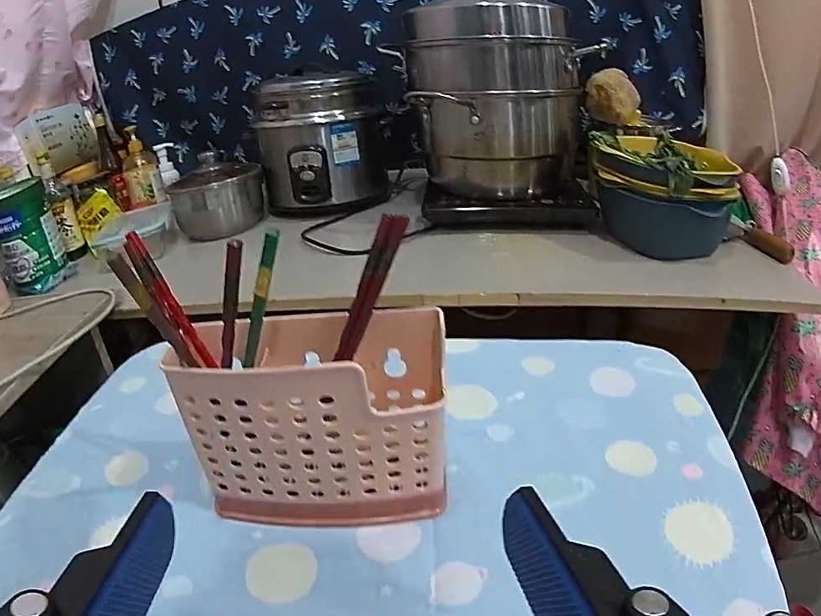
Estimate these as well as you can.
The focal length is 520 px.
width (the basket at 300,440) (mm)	176
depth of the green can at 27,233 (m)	0.788
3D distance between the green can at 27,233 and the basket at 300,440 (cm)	75.5
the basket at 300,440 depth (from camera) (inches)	13.4
